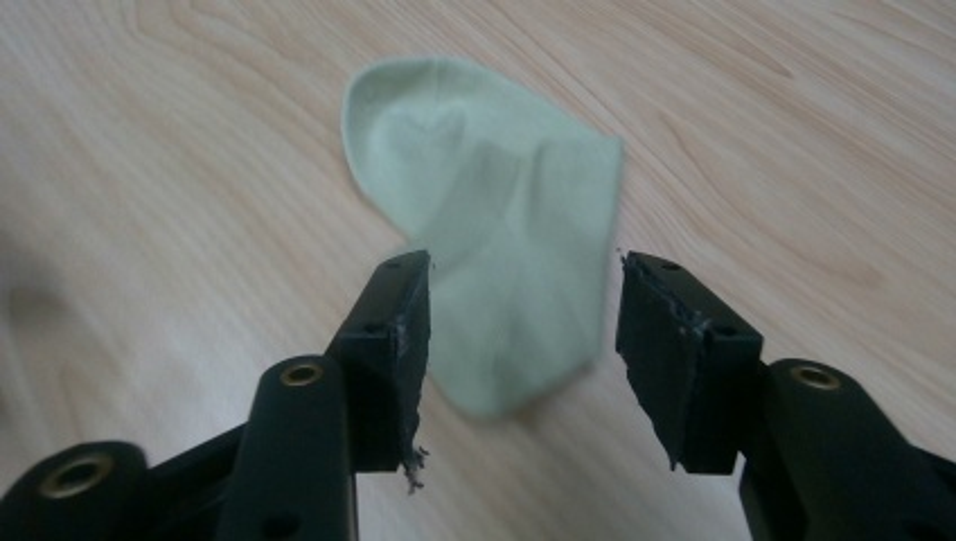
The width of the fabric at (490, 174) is 0.078 m.
